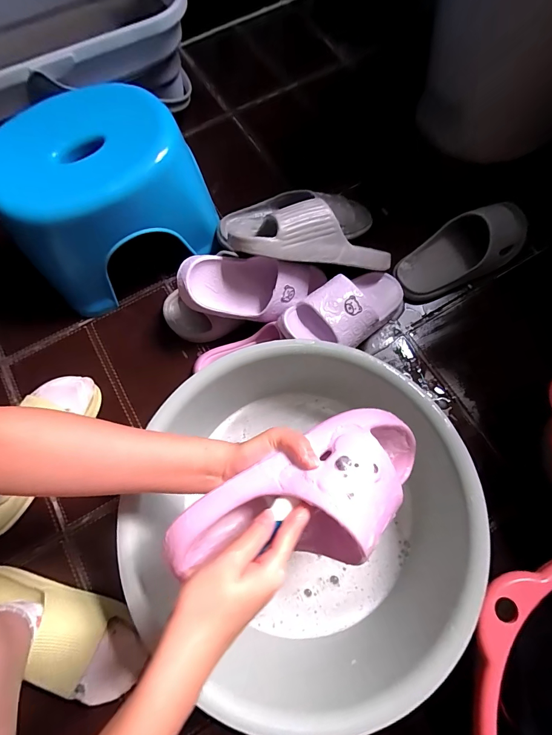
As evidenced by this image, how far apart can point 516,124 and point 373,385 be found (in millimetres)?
535

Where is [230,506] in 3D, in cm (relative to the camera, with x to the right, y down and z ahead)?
(-3.9, 11.9, 30.0)

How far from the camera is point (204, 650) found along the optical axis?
0.753 ft

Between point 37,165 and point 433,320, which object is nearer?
point 37,165

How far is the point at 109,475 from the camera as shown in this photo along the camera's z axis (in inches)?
12.15

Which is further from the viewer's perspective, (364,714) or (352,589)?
(352,589)

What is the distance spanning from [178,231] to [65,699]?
646mm

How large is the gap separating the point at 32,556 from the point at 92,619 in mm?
138

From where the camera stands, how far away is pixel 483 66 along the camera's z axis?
1.795 ft

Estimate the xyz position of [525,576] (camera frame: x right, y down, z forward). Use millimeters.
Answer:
(259, 217, 364)

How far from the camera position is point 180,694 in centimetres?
21.8

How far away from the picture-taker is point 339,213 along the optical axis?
2.034ft

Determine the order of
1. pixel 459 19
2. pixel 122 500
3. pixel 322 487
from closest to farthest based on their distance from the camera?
pixel 322 487 → pixel 122 500 → pixel 459 19

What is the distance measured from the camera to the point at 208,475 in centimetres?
32.5

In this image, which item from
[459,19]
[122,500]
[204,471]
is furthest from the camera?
[459,19]

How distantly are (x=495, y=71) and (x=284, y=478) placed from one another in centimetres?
69.4

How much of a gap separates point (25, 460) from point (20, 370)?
1.340 feet

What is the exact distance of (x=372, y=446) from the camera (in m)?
0.312

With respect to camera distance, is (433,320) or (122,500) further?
(433,320)

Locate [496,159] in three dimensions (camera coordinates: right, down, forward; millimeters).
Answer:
(439, -416, 700)

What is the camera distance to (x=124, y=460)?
0.312 m

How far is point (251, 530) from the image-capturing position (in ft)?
0.912

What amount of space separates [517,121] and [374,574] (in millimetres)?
767
